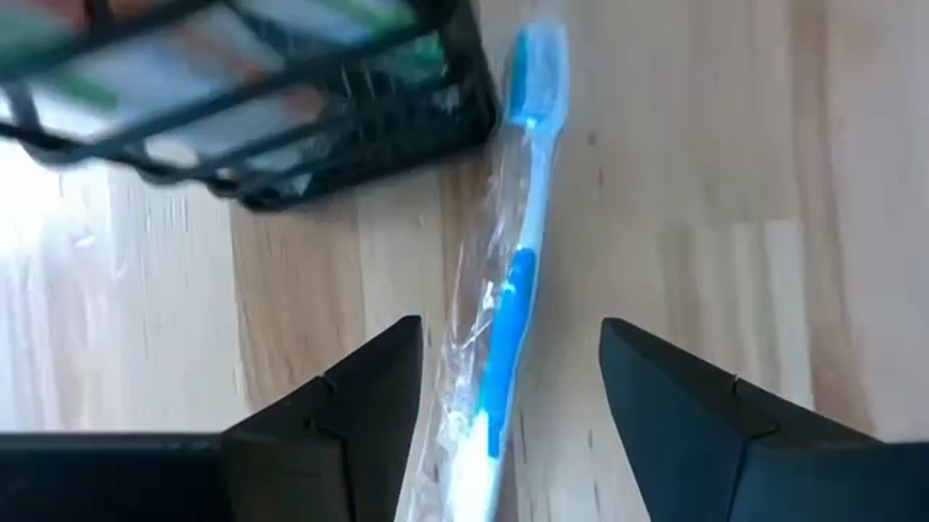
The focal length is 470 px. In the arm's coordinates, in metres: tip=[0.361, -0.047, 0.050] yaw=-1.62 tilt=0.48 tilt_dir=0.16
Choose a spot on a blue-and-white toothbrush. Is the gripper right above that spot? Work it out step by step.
Blue-and-white toothbrush: at (511, 290)
Spot straight below the gripper: (513, 342)
Offset right in the picture ~ 0.000 m
Offset up in the picture ~ 0.015 m
Picture right, in the arm's axes = (cos(yaw), sin(yaw)) = (cos(-1.62), sin(-1.62)) = (-0.049, -0.999)
Picture up, in the arm's axes = (-sin(yaw), cos(yaw)) = (0.999, -0.049)
Move = offset right * picture right + offset up * picture up = 0.000 * (-0.049, -0.999) + 0.015 * (0.999, -0.049) = (0.015, -0.001) m
Target = tip + move = (0.361, -0.047) + (0.015, -0.001) = (0.376, -0.048) m
Distance to move = sqrt(0.015**2 + (-0.001)**2) = 0.015 m
Lined up (within 0.02 m)? 0.015 < 0.02, so yes
